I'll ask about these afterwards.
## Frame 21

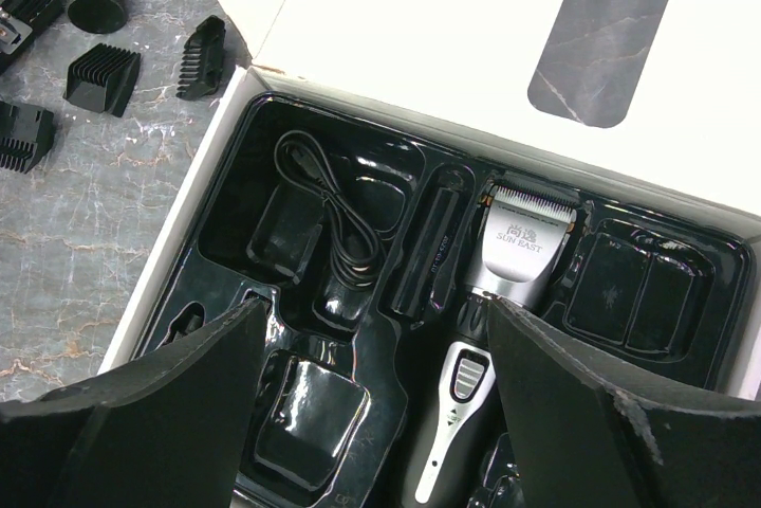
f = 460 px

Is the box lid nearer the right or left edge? right
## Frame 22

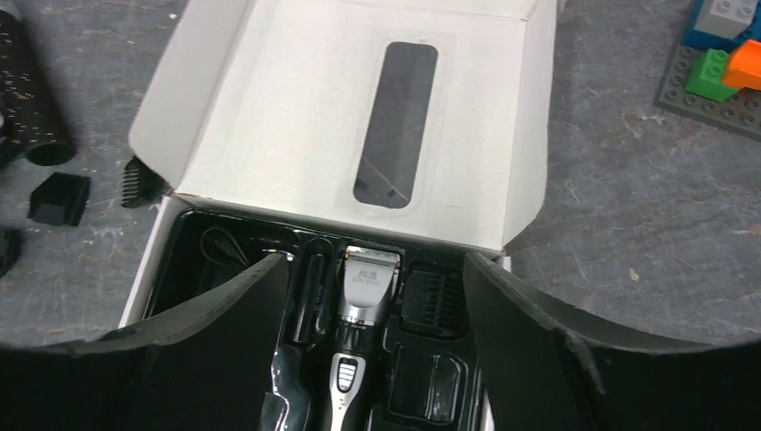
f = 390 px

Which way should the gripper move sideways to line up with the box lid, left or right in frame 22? left
